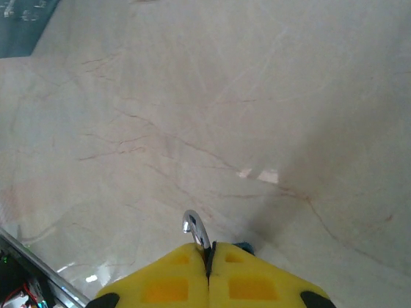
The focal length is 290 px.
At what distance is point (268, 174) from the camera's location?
0.339 feet

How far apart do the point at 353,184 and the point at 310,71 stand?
0.04 metres

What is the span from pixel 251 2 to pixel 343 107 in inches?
1.65

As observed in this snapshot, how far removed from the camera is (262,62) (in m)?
0.09

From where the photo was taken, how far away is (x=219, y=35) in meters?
0.10

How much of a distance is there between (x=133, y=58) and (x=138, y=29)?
0.01m

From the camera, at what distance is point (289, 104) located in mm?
90

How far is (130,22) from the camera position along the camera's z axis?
0.401 feet

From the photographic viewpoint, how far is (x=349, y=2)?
0.07 metres

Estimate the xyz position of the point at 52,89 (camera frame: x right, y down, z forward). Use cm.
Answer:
(-10.2, -4.3, 18.9)

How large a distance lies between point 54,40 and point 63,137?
6.6cm

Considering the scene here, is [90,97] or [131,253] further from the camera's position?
[131,253]

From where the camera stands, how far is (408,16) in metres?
0.07

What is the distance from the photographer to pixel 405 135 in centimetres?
7.3

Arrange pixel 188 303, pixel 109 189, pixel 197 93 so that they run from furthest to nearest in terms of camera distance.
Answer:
pixel 109 189
pixel 197 93
pixel 188 303

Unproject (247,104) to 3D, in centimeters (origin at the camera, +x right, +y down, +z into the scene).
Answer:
(1.5, -1.7, 9.9)

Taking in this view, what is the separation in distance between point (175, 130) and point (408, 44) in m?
0.09

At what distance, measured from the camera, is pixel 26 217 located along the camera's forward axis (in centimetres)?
33.8

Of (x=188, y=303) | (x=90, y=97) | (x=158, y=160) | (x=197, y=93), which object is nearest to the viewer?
(x=188, y=303)

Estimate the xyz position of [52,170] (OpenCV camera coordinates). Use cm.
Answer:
(-12.6, 1.4, 23.6)

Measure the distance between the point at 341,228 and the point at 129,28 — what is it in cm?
11.4

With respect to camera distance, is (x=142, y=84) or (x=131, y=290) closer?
(x=131, y=290)

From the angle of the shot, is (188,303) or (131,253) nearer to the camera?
(188,303)
